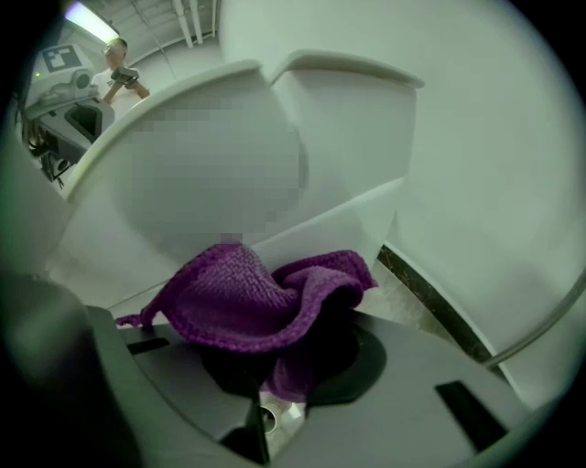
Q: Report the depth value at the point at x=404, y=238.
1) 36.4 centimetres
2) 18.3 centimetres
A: 1
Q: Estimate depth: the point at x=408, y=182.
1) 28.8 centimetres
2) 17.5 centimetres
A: 1
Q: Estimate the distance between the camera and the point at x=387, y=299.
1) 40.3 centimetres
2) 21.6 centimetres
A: 1
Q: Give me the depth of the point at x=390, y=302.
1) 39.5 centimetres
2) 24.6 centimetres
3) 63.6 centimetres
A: 1
